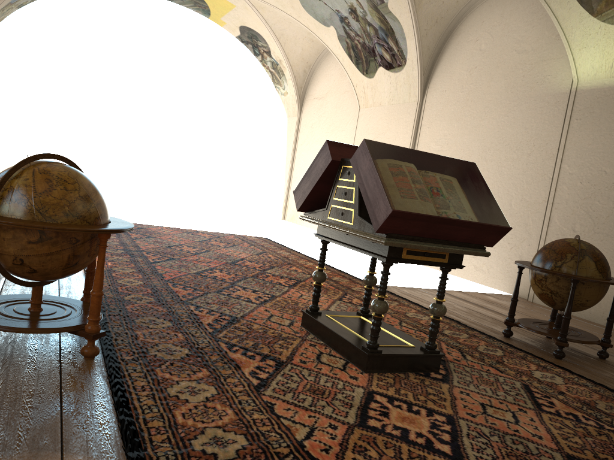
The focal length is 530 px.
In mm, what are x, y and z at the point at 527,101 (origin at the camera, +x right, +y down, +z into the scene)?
(4521, -2857, 10907)

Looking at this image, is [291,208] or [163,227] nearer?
[163,227]

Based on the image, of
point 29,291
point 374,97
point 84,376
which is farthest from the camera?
point 374,97

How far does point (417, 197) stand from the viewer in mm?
4249

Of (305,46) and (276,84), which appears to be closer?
(305,46)

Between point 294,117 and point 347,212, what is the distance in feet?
56.8

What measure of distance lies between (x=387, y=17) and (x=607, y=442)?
39.5ft

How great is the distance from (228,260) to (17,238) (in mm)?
5607

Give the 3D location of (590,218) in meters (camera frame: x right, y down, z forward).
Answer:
(4.95, -0.39, 9.27)

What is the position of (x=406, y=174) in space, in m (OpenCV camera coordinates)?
(0.83, -0.55, 4.40)

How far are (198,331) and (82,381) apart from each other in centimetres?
148

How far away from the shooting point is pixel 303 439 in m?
3.13

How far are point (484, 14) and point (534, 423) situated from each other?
10.9 metres

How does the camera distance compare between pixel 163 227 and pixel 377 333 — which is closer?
pixel 377 333

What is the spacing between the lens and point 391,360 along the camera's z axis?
4.59m

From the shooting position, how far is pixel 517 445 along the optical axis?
11.6ft

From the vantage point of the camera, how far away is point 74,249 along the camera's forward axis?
378cm

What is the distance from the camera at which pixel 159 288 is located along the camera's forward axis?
6.33 meters

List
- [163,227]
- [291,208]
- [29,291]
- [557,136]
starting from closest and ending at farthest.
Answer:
[29,291] → [557,136] → [163,227] → [291,208]

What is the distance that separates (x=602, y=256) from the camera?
6.28 m

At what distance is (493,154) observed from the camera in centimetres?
1159

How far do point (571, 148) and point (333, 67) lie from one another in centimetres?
1089

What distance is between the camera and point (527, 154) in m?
10.8
